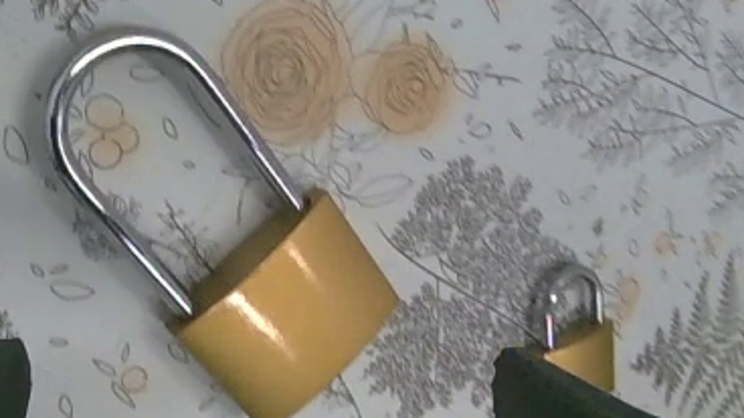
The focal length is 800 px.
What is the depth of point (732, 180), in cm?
32.3
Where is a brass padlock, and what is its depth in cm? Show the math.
Location: (284, 314)
Edge pixels: (67, 64), (344, 366)
Size in the image = sqrt((344 - 67)^2 + (366 - 64)^2) = 410 px
Real size: about 10.9 cm
Depth = focal length * real size / size in the image = 800 * 10.9 / 410 = 21.3 cm
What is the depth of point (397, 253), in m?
0.25
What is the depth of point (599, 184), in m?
0.28
